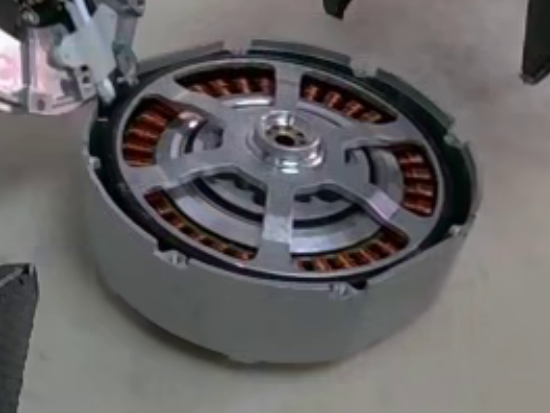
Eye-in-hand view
Report the depth value at the spoked rotor seen at (278, 176). Use m. No need to be exact.
=> around 0.18 m
In terms of distance from the camera, by what margin does pixel (463, 165) exceed pixel (19, 30) (m)? No need to be exact.
=> around 0.03 m
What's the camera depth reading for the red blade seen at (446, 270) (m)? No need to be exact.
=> I'd need a view that shows the red blade, and this one doesn't.
camera to pixel (459, 165) distance pls
Use m. No need to be exact.
=> around 0.20 m
